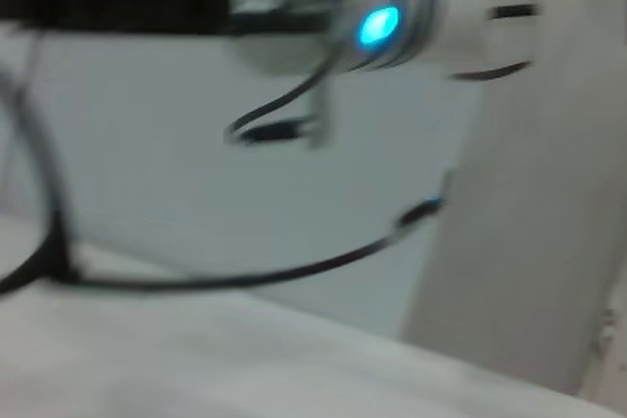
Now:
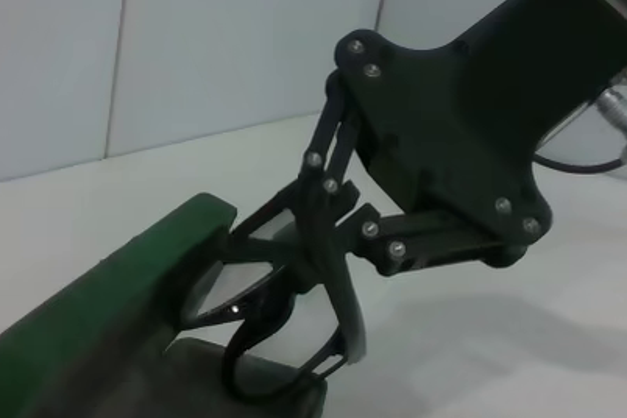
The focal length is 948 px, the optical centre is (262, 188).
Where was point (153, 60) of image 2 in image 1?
out of view
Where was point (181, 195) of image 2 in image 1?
out of view
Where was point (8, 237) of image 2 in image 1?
out of view
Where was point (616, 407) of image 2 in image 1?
out of view
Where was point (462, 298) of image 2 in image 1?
out of view
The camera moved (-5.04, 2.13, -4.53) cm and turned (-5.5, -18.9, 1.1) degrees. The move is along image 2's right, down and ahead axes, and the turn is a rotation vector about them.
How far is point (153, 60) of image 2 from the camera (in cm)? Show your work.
Same point in image 1: out of view, so can't triangulate
Depth ≈ 64.9 cm
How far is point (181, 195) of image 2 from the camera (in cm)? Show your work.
Same point in image 1: out of view, so can't triangulate
Depth ≈ 59.7 cm
